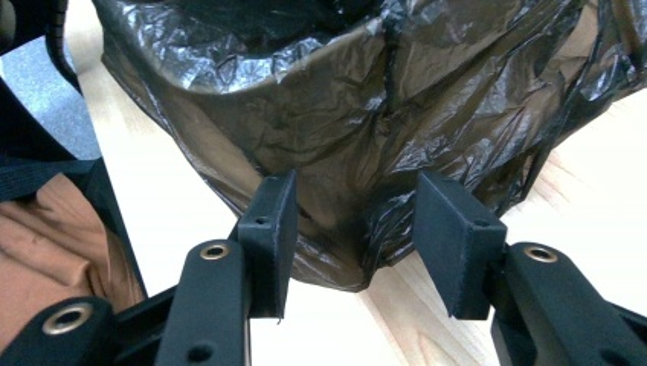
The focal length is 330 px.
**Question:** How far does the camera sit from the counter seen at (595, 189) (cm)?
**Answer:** Approximately 18.5 centimeters

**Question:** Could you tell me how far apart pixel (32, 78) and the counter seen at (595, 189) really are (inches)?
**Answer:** Approximately 72.0 inches

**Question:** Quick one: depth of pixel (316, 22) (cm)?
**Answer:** Approximately 8.0 centimeters

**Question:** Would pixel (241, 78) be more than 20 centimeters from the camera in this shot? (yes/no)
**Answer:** No

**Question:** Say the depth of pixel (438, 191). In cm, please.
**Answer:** Approximately 8.6 centimeters

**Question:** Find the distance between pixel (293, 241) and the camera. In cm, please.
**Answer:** Approximately 9.0 centimeters

